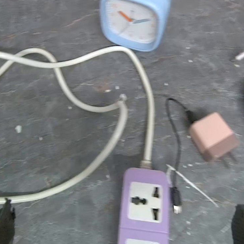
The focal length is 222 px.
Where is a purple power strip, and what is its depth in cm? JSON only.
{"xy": [144, 236], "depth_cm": 21.6}
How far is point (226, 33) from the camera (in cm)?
37.2
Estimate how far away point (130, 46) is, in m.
0.345
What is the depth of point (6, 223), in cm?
9.0
